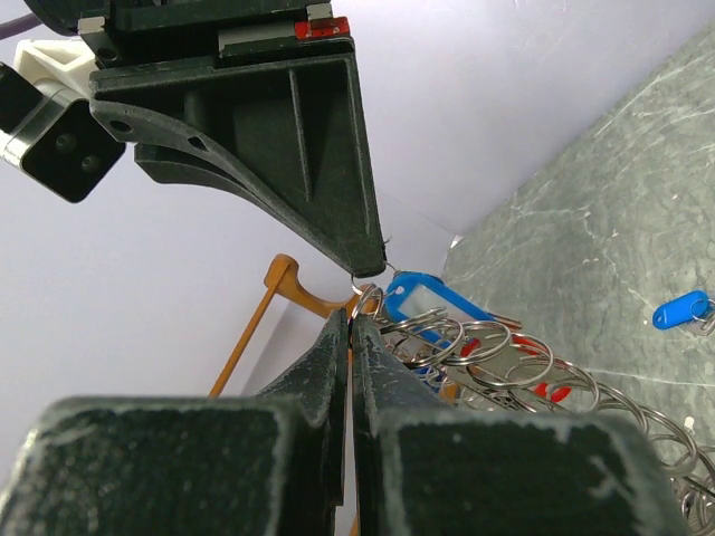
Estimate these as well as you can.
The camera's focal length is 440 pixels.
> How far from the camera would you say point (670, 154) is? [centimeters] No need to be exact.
About 45 cm.
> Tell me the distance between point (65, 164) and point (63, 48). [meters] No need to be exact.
About 0.05 m.
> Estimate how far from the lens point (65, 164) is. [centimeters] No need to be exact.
About 20 cm.
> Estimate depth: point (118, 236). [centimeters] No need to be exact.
About 69 cm.
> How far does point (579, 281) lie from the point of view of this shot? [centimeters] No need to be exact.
About 48 cm.
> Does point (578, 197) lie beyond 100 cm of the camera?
No.
